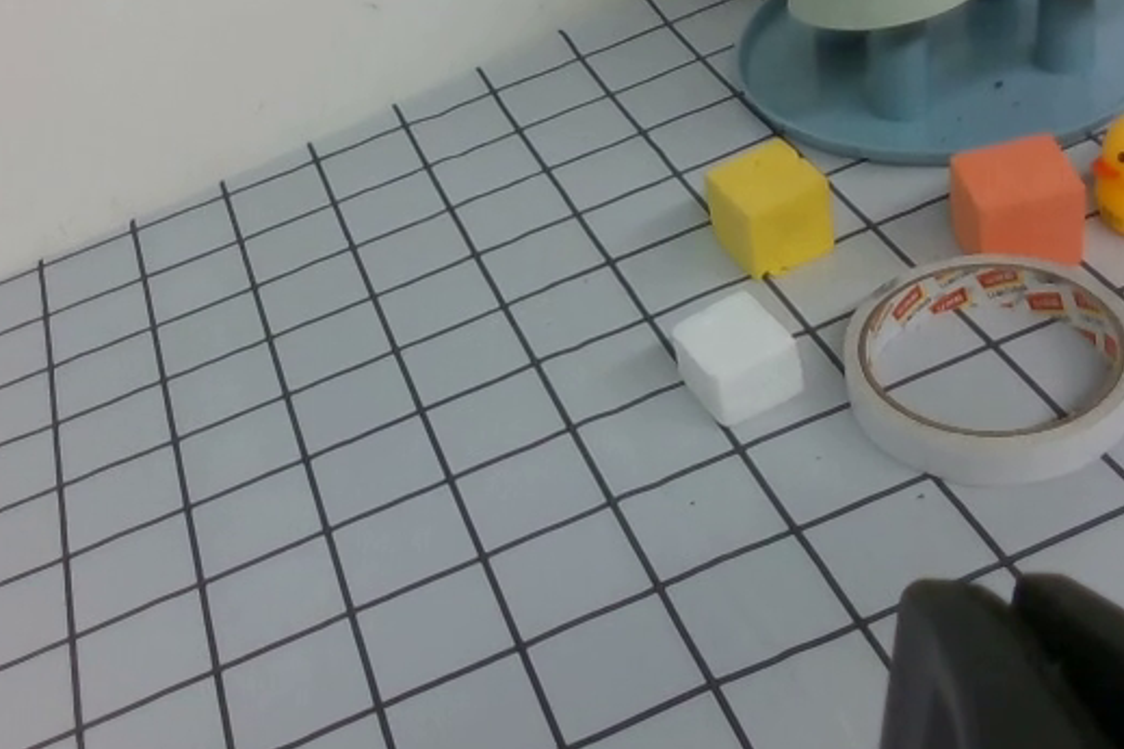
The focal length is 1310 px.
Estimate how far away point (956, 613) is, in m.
0.104
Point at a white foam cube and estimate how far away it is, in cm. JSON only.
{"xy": [735, 353], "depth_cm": 44.7}
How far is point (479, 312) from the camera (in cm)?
54.1
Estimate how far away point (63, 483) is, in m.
0.529
